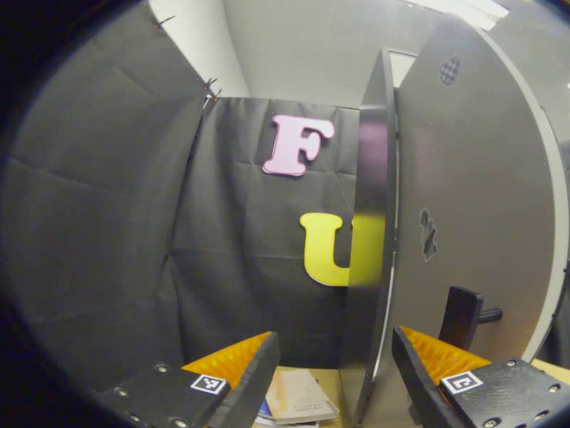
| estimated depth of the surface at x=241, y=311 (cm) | 83 |
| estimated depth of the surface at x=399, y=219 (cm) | 37 |
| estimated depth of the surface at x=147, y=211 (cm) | 69 |
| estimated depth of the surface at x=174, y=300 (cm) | 75 |
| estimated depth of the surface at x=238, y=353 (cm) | 11 |
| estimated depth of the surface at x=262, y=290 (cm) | 86 |
